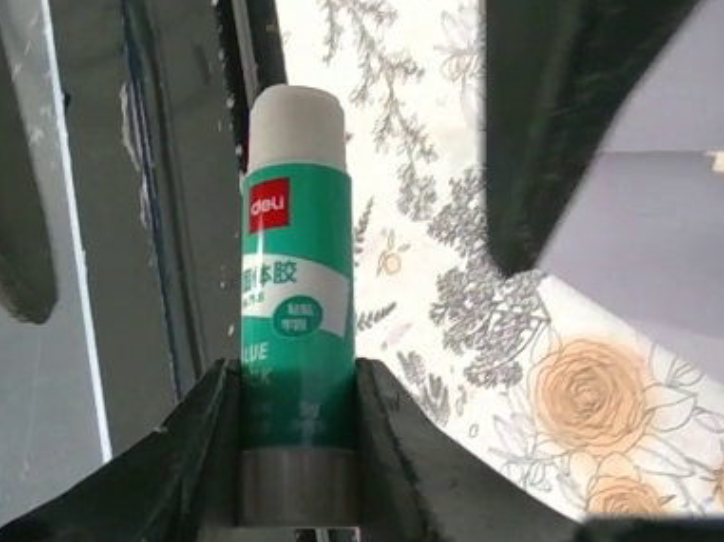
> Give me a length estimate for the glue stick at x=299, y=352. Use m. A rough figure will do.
Roughly 0.08 metres.
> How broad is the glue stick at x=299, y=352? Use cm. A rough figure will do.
It's about 2 centimetres across.
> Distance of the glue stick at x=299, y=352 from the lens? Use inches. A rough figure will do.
That's 5 inches.
